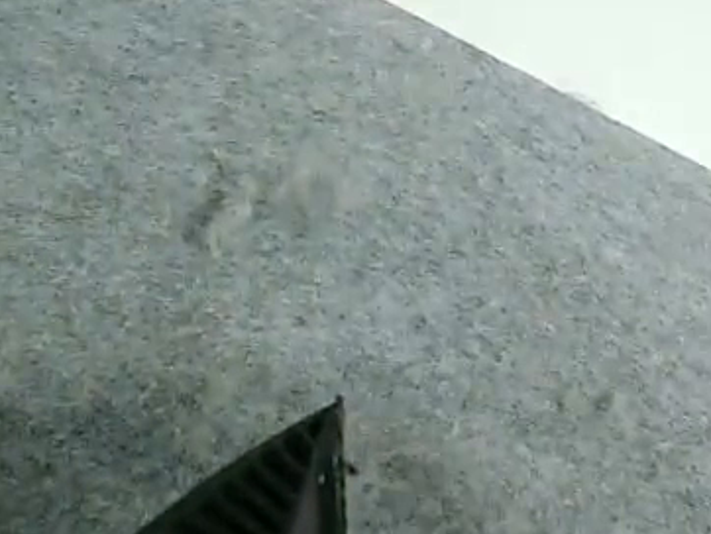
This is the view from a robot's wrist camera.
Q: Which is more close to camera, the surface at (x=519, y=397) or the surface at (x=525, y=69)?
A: the surface at (x=519, y=397)
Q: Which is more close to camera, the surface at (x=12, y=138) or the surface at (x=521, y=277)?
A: the surface at (x=12, y=138)
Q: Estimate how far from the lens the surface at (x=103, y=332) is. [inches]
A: 10 inches
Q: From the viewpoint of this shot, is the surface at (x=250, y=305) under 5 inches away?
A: no
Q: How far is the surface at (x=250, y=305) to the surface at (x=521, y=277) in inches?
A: 4 inches
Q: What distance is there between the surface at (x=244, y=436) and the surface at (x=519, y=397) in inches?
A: 4 inches
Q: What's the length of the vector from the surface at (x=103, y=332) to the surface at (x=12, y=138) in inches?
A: 3 inches
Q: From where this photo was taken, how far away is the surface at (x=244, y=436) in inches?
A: 9 inches
